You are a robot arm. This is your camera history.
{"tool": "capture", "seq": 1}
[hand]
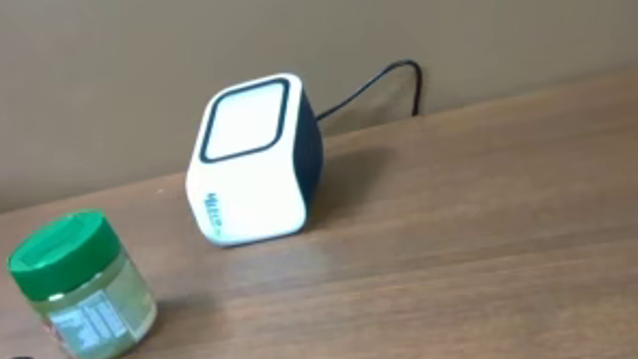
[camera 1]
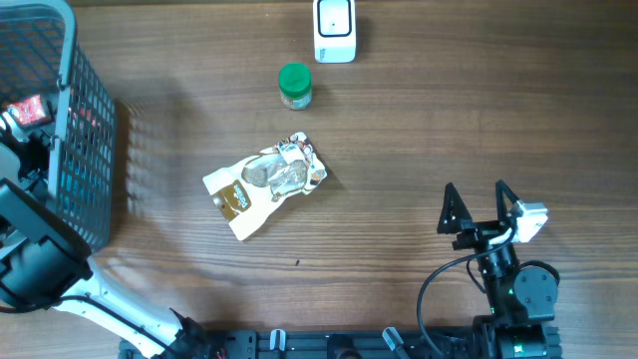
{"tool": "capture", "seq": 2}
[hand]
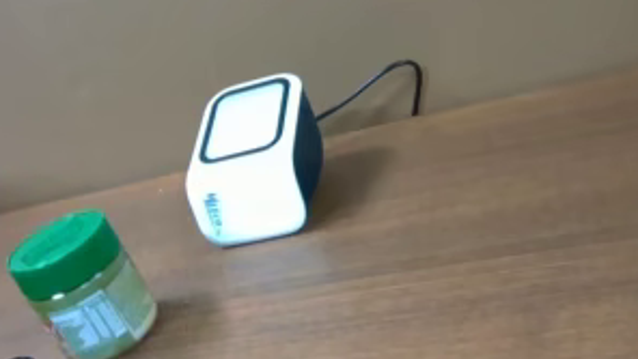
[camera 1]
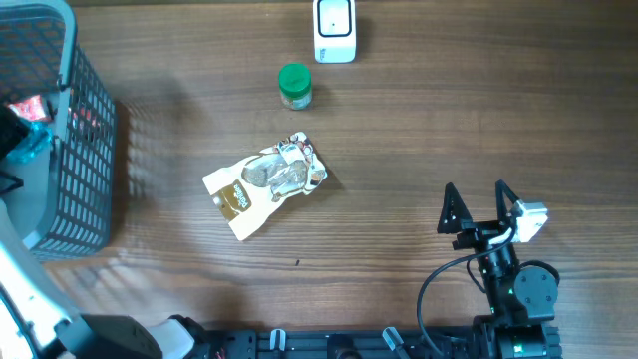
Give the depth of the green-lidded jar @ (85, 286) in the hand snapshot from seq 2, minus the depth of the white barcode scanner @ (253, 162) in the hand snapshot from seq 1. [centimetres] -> -8.3 centimetres
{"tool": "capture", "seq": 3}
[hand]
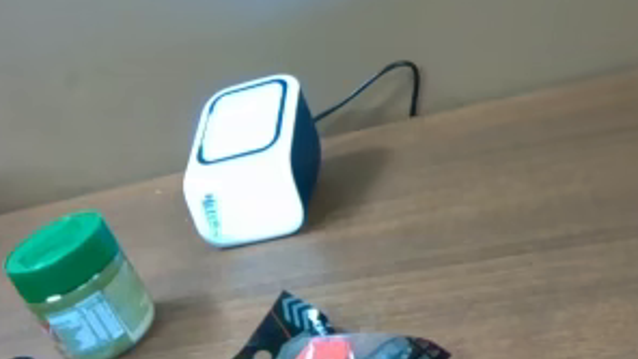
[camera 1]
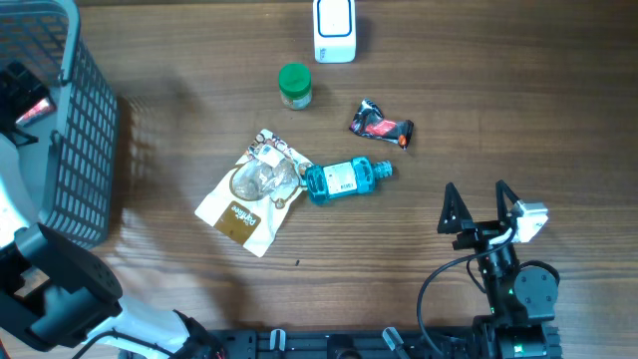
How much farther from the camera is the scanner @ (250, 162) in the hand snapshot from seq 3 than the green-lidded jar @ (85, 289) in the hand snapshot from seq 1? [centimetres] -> 8.4 centimetres
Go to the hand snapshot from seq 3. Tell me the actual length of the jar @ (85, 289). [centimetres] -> 9.7 centimetres
